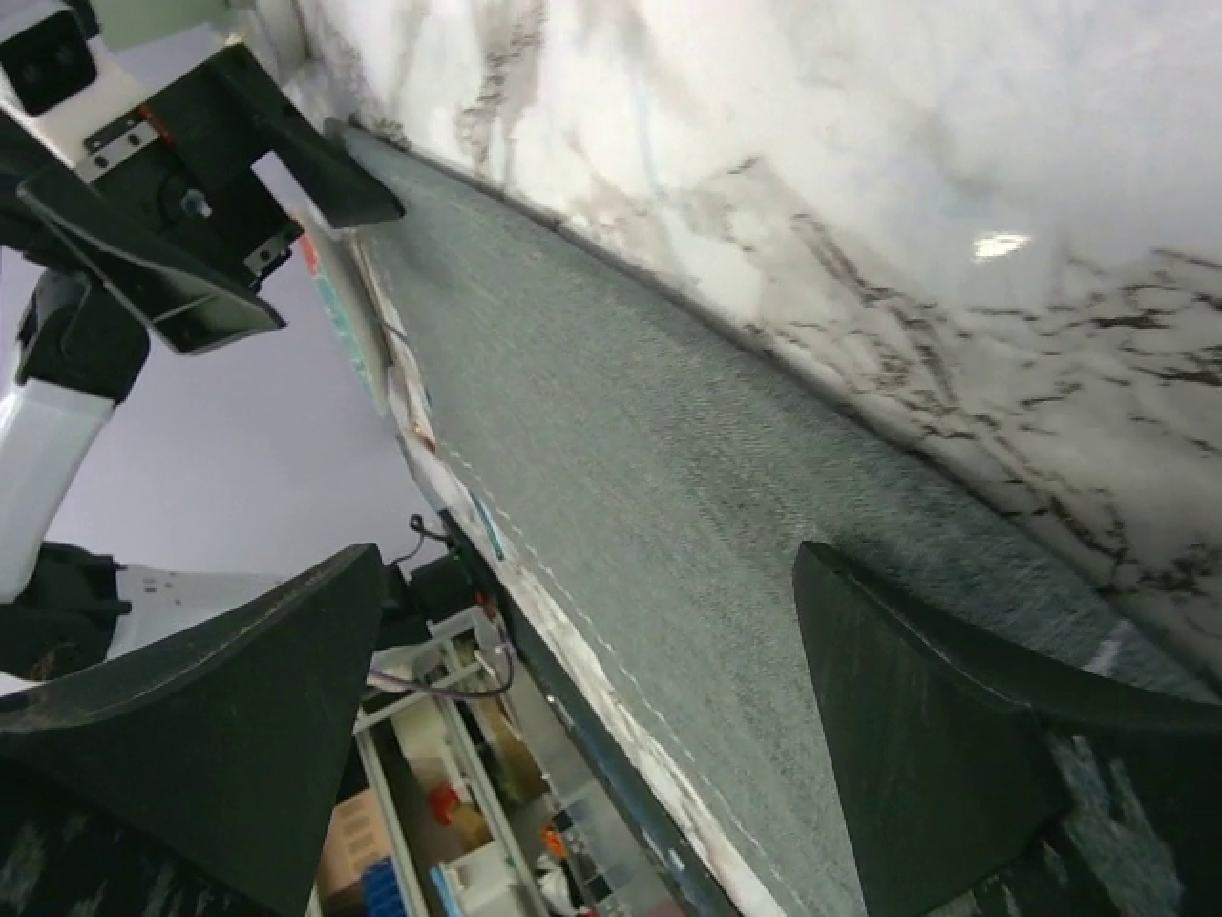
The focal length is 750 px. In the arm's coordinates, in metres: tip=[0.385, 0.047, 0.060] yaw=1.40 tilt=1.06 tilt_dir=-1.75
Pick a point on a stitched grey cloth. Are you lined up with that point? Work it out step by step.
Stitched grey cloth: pixel (663, 469)
Where the gripper would land if it went straight down: (766, 474)
Offset right in the picture ≈ -0.040 m
Offset up in the picture ≈ -0.039 m
Picture right, in the arm's axes = (cos(yaw), sin(yaw)) = (cos(1.40), sin(1.40)) = (0.170, 0.985)
Picture up, in the arm's axes = (-sin(yaw), cos(yaw)) = (-0.985, 0.170)
Move = offset right × picture right + offset up × picture up = -0.040 × (0.170, 0.985) + (-0.039) × (-0.985, 0.170) = (0.032, -0.046) m
New position = tip + move = (0.385, 0.047) + (0.032, -0.046) = (0.417, 0.001) m
Length of the move = √(0.032² + (-0.046)²) = 0.056 m
Lined up (within 0.02 m)? 0.056 ≥ 0.02, so no
